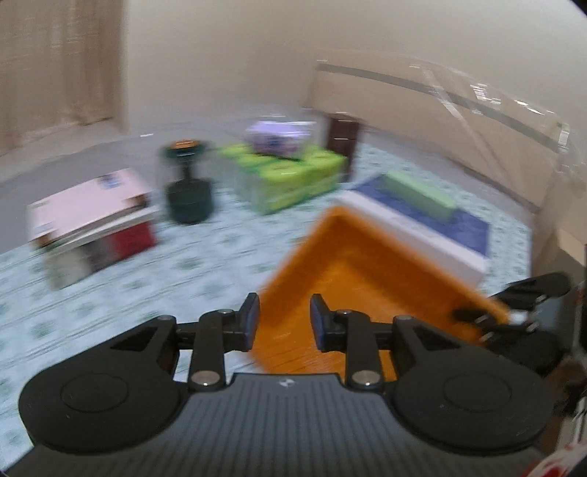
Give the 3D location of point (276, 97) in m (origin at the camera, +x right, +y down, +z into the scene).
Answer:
(-0.059, -0.825, 1.521)

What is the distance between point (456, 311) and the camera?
25.9cm

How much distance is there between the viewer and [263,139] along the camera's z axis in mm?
616

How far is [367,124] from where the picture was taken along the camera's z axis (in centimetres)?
146.6

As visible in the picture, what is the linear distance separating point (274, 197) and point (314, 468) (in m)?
0.552

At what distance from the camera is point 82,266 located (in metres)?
0.373

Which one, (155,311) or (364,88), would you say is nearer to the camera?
(155,311)

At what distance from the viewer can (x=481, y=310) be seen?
0.227m

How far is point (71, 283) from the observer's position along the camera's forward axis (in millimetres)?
363

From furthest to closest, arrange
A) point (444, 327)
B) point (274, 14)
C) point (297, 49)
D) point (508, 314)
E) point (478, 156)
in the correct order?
point (297, 49), point (274, 14), point (478, 156), point (444, 327), point (508, 314)

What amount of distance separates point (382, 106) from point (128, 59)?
4.349ft

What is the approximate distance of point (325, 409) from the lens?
0.050 m

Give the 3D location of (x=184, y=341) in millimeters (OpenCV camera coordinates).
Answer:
(-37, 39, 89)

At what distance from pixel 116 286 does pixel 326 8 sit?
190.9 centimetres

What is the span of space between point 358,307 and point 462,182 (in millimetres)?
927

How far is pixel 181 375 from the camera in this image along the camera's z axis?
0.274 metres

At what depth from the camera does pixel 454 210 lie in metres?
0.522

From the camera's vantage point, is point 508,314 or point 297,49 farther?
point 297,49

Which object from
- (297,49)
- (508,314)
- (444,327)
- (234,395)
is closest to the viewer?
(234,395)

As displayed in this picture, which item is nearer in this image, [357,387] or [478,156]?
[357,387]

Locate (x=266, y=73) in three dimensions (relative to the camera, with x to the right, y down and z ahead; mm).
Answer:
(-118, -919, 1388)

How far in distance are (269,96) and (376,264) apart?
1439 millimetres

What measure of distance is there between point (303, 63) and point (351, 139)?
1137mm
